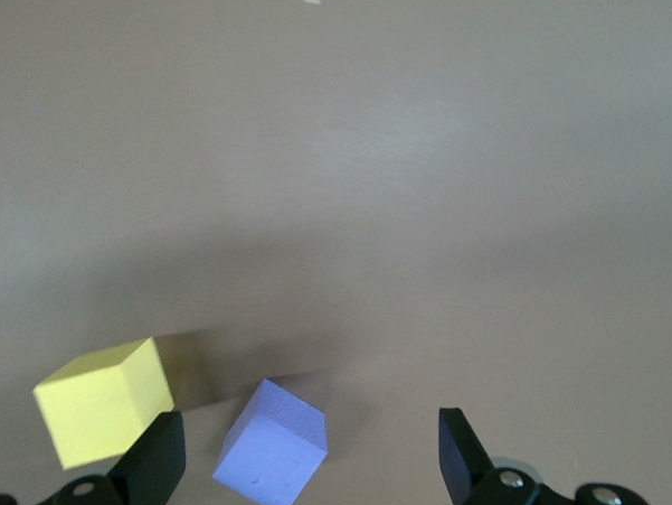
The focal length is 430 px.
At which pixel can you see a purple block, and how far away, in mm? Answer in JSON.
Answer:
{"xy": [271, 446], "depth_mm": 304}

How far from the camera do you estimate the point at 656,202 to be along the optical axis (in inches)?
14.23

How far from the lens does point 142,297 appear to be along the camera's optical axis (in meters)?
0.345

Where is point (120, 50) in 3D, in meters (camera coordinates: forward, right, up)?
(0.322, -0.160, 0.149)

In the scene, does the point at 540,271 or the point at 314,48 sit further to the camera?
the point at 540,271

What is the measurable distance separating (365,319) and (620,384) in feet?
0.788

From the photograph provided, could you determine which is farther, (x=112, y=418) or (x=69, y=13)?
(x=69, y=13)

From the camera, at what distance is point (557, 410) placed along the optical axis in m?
0.380

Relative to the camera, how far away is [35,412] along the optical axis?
1.149 ft

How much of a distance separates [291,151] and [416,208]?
0.109m

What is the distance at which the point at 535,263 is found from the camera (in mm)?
361

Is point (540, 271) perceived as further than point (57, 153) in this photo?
Yes

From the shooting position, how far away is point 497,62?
13.37 inches

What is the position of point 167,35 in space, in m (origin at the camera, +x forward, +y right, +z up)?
(0.323, -0.125, 0.161)

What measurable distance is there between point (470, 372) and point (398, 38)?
278mm

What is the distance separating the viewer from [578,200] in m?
0.357

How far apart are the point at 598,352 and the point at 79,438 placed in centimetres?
41.8

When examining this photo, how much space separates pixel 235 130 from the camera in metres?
0.334
